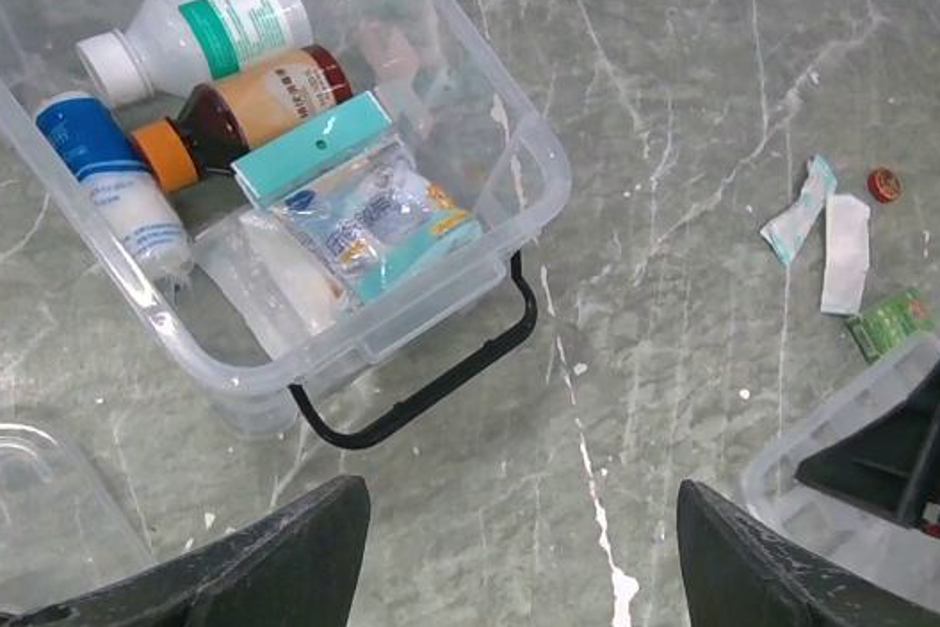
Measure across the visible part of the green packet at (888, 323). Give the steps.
Real span: about 3.2 cm
Opposite edges: (877, 304), (900, 343)
Span in the image = sqrt((900 - 877)^2 + (343 - 304)^2) = 45 px
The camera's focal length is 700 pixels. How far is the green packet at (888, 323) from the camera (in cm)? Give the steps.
Distance = focal length * real span / span in the image = 700 * 3.2 / 45 = 49.8 cm
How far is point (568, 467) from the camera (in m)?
0.384
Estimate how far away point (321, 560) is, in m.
0.118
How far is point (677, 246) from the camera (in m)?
0.442
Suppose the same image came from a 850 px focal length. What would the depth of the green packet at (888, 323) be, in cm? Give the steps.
Distance = focal length * real span / span in the image = 850 * 3.2 / 45 = 60.4 cm
